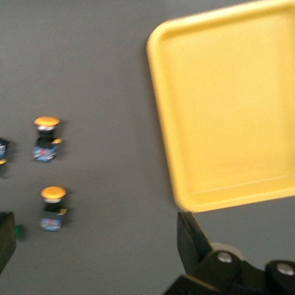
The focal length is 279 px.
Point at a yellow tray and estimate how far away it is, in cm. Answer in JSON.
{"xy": [243, 101], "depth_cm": 48.7}
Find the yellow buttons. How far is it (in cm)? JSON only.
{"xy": [47, 139], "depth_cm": 49.6}
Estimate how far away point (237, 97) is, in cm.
48.6
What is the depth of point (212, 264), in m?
0.100
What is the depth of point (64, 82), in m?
0.503
